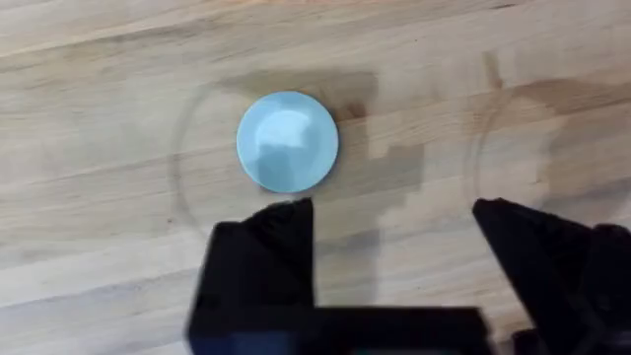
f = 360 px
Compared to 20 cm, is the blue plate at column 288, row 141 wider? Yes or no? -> no
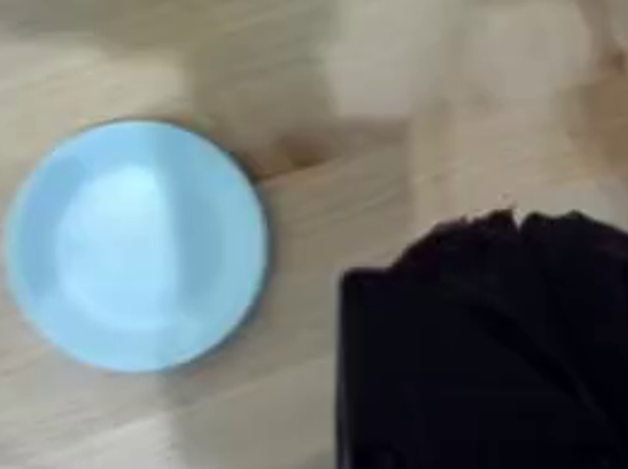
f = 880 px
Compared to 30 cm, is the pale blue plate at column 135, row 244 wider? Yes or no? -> no
